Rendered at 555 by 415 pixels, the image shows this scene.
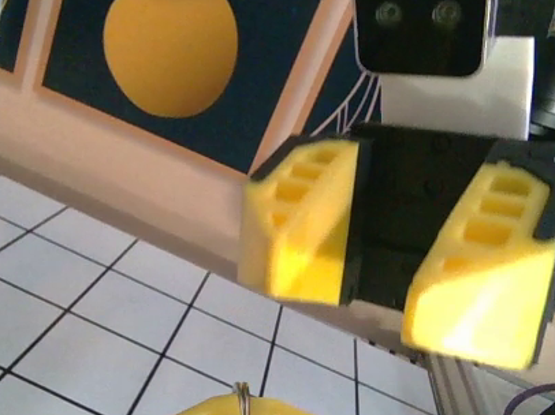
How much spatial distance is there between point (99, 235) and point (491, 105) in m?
0.542

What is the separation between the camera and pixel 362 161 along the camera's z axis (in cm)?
18.8

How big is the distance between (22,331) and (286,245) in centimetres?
38.7

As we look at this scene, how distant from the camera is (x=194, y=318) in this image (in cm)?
57.0

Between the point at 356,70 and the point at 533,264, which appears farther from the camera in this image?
the point at 356,70

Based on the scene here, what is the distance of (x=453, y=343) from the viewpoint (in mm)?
126

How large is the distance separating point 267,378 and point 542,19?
435 millimetres

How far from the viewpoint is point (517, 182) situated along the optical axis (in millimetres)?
155

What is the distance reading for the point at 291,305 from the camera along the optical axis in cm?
69.7

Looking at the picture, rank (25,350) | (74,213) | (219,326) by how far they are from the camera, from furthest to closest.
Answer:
(74,213) > (219,326) > (25,350)

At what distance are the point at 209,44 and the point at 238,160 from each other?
0.152 m

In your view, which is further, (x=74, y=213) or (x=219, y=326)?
(x=74, y=213)

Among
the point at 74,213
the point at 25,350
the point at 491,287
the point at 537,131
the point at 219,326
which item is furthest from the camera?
the point at 74,213

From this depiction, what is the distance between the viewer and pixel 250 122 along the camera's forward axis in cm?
70.8

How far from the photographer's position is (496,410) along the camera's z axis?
662 millimetres

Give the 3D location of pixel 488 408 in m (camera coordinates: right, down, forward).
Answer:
(0.252, 0.242, 0.655)

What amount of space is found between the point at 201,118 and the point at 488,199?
0.596m

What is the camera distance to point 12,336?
17.09 inches

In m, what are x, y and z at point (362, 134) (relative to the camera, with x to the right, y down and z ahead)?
(0.030, -0.026, 0.200)

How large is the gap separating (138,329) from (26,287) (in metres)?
0.115

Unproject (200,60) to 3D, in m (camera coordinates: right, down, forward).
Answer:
(-0.099, -0.187, 0.691)

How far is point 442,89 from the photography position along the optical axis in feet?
0.639

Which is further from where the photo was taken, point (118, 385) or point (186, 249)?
point (186, 249)
